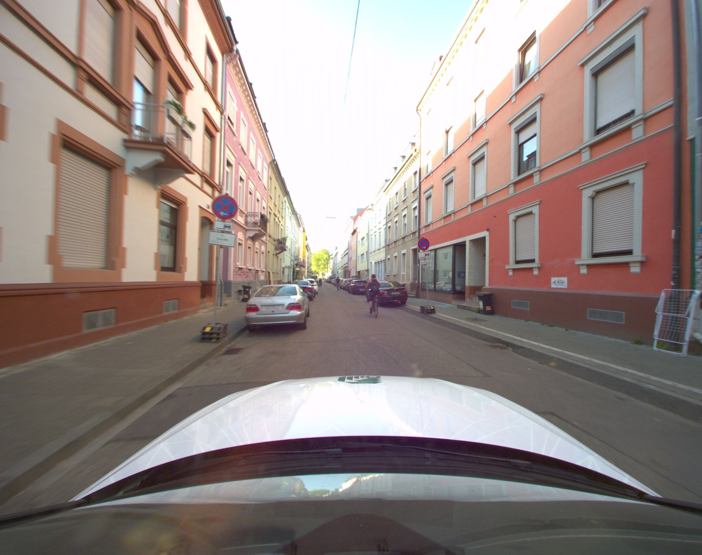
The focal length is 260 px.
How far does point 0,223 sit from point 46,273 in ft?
3.20

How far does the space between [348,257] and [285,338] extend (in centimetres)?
6177

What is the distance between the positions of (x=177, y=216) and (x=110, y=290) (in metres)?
3.85

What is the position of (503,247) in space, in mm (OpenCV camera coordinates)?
(6009, -1126, 10682)

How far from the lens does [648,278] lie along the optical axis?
5979mm

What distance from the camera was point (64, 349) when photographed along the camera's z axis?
15.2ft

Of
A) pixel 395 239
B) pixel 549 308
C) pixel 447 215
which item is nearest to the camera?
pixel 549 308

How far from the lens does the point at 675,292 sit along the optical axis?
549 cm

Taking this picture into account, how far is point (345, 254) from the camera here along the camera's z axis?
7249cm

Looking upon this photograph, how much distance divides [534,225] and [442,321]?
4.60 metres

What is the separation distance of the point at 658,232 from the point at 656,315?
1.83 metres

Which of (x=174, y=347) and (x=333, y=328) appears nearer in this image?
(x=174, y=347)

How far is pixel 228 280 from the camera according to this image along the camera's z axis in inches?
536

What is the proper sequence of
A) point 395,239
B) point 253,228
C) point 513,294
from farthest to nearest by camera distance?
point 395,239 → point 253,228 → point 513,294

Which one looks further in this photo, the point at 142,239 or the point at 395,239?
the point at 395,239

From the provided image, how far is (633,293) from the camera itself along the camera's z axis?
20.3ft

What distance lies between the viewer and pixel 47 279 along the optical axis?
4438 mm

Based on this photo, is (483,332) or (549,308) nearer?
(483,332)

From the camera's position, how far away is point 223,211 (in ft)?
19.7

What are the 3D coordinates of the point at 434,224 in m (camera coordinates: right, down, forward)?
(5.10, -3.27, 16.95)

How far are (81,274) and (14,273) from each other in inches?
44.4

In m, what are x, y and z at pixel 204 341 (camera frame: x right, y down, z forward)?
(-3.48, 1.47, 6.01)

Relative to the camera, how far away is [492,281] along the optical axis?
1133 centimetres
